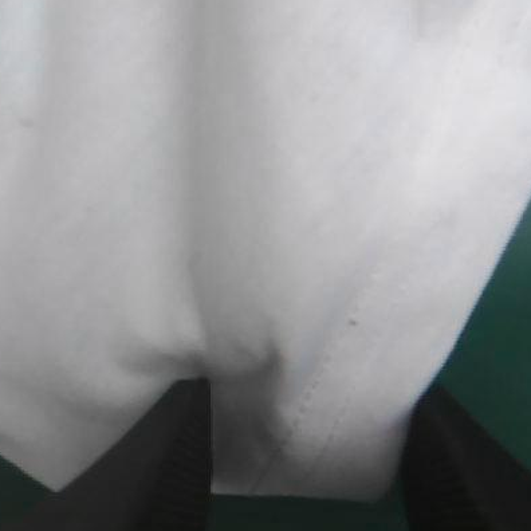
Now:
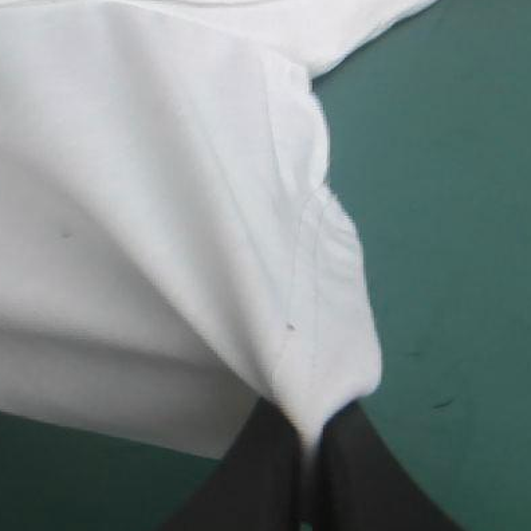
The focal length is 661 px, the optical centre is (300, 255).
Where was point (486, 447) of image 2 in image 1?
out of view
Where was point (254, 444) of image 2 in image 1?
on the gripper
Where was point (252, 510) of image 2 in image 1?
on the gripper
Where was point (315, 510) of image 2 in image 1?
on the gripper
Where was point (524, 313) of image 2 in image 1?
out of view
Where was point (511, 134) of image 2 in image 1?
out of view
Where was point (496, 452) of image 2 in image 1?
out of view
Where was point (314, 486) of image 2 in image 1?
on the gripper
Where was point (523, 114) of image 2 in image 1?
out of view
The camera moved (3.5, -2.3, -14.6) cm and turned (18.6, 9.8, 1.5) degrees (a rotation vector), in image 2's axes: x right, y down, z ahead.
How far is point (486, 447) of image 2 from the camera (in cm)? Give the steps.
Match in image 1: out of view, so can't triangulate
Depth ≈ 27.2 cm
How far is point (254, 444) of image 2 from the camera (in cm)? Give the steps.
Match in image 1: it moves with the camera, so can't triangulate
Depth ≈ 9.4 cm
